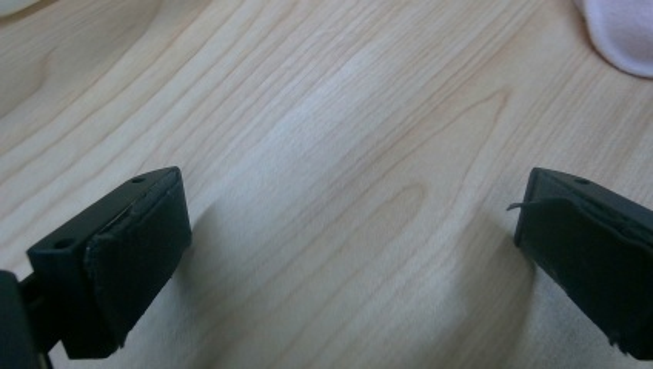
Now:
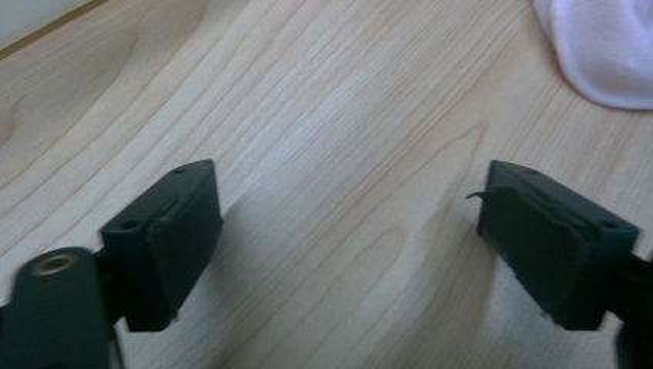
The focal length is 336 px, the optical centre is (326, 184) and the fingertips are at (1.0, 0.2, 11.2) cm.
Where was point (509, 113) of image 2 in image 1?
[534, 78]
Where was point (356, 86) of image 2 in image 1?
[379, 50]
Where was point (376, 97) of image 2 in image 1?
[400, 60]
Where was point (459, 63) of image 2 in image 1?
[485, 29]
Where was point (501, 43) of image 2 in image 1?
[528, 11]
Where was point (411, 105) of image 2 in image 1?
[435, 68]
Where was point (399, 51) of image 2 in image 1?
[424, 16]
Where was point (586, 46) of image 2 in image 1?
[617, 12]
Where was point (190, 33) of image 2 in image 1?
out of view
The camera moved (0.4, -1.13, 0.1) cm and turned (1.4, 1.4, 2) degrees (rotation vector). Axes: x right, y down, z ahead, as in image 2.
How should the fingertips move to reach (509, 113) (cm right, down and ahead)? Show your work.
In image 1: (534, 78)
Lens distortion: small
With the camera's turn undone = (534, 78) rotated by (-1.4, -1.4, -2) degrees = (518, 82)
Shift in y = 82 - 113 = -31 px
Pixels from centre = 82 - 184 = -102 px
Depth = (focal length * move down - pixels from centre * move ahead) / shift = (336 * (-1.13) - (-102) * 0.1) / (-31) = (-379.68 - (-10.2)) / (-31) = -369.48 / (-31) = 11.9 cm
Right of the camera = (x - centre x) * depth / focal length = (509 - 326) * 11.9 / 336 = 6.5 cm
Down from the camera = (y - centre y) * depth / focal length = (113 - 184) * 11.9 / 336 = -2.5 cm
From the fingertips = (right, down, depth) - fingertips = (6.5, -2.5, 11.9) - (1.0, 0.2, 11.2) = (5.5, -2.7, 0.7) cm
Would the fingertips close on that exact spot? no
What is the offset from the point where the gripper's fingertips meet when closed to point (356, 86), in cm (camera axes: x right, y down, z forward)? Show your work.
In image 1: (379, 50)
Lens distortion: small
With the camera's turn undone = (379, 50) rotated by (-1.4, -1.4, -2) degrees = (366, 58)
Shift in y = 58 - 86 = -28 px
Pixels from centre = 58 - 184 = -126 px
Depth = (focal length * move down - pixels from centre * move ahead) / shift = (336 * (-1.13) - (-126) * 0.1) / (-28) = (-379.68 - (-12.6)) / (-28) = -367.08 / (-28) = 13.1 cm
Right of the camera = (x - centre x) * depth / focal length = (356 - 326) * 13.1 / 336 = 1.2 cm
Down from the camera = (y - centre y) * depth / focal length = (86 - 184) * 13.1 / 336 = -3.8 cm
From the fingertips = (right, down, depth) - fingertips = (1.2, -3.8, 13.1) - (1.0, 0.2, 11.2) = (0.2, -4.0, 1.9) cm
Would the fingertips close on that exact spot? no
